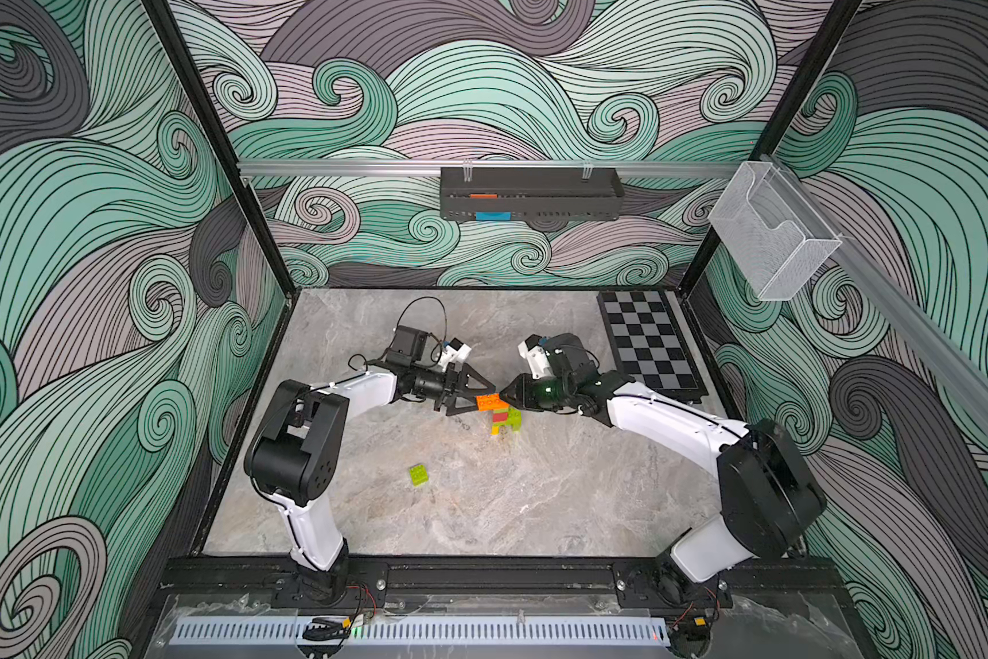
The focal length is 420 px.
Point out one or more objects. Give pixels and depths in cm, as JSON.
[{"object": "black base rail", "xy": [526, 580], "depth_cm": 76.2}, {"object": "black checkerboard", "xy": [650, 343], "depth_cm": 106.2}, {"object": "clear plastic bin", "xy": [775, 238], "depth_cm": 78.7}]
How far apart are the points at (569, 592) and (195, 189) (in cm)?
106.9
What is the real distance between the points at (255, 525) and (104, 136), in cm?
72.0
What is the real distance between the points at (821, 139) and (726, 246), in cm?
24.6
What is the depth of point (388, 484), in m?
0.87
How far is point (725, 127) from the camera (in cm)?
91.4
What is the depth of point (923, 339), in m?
0.59
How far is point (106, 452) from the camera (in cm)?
64.4
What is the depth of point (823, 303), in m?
0.80
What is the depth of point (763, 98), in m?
0.87
